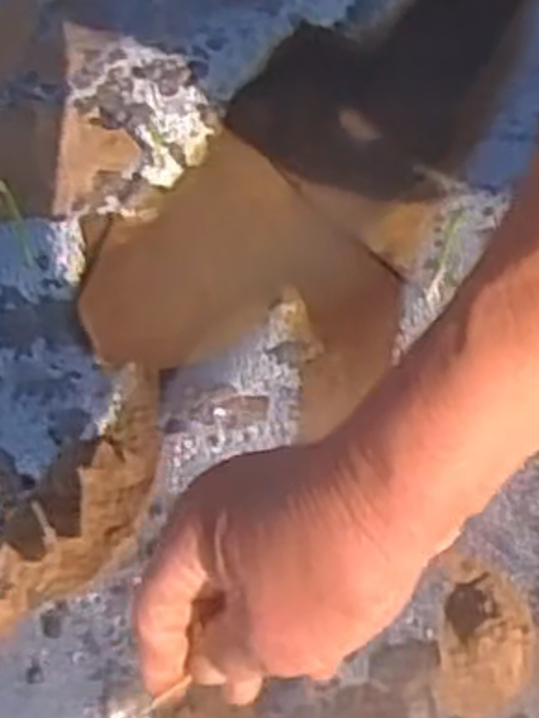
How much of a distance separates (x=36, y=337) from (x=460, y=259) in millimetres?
245

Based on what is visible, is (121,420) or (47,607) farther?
(121,420)

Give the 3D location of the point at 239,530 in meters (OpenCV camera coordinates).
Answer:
(-0.010, 0.056, 0.407)

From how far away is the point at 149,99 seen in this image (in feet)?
2.458

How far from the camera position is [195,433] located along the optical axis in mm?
625

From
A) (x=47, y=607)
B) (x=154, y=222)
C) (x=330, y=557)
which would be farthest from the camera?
(x=154, y=222)

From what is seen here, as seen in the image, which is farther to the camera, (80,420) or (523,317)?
(80,420)

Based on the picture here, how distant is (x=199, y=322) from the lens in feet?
2.236

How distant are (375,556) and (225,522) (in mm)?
57

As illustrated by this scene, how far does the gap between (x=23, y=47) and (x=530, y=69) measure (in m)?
0.331

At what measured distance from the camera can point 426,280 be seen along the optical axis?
27.53 inches

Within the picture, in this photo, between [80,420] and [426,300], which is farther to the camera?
[426,300]

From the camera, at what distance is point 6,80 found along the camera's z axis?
2.422ft

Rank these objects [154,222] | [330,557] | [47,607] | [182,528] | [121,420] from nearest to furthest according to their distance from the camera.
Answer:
1. [330,557]
2. [182,528]
3. [47,607]
4. [121,420]
5. [154,222]

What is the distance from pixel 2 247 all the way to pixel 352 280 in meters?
0.201

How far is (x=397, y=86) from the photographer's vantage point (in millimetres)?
789

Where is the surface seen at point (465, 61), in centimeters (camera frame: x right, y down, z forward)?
(13.1, -19.9, 80.1)

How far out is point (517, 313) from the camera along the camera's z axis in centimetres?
34.4

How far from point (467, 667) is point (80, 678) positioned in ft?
0.568

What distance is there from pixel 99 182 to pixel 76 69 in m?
0.089

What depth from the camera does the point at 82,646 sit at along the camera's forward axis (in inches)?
22.01

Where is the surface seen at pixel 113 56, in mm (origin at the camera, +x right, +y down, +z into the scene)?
(-100, -195, 764)

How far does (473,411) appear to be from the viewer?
0.357 metres
